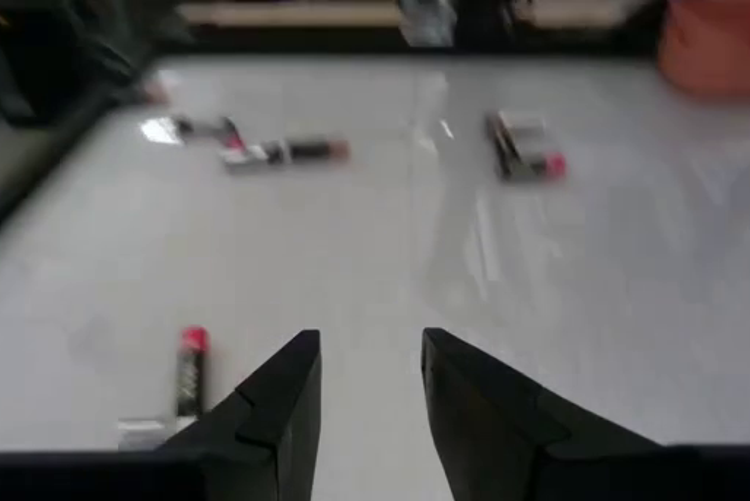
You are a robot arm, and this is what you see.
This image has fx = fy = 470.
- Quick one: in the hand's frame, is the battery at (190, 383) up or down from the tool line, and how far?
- down: 0.077 m
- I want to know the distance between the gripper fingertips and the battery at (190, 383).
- 0.150 m
